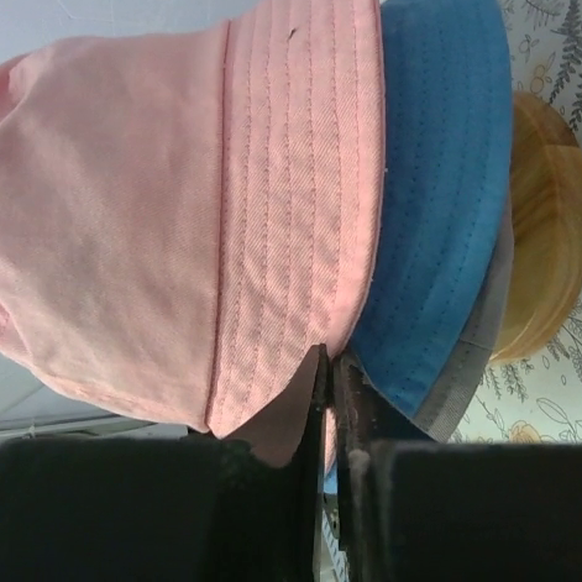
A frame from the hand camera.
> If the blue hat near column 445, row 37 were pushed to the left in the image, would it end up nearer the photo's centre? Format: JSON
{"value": "yes"}
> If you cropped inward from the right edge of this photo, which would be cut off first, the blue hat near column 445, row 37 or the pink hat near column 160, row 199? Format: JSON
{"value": "the blue hat"}
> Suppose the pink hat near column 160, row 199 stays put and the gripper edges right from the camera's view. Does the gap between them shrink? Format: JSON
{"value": "no"}
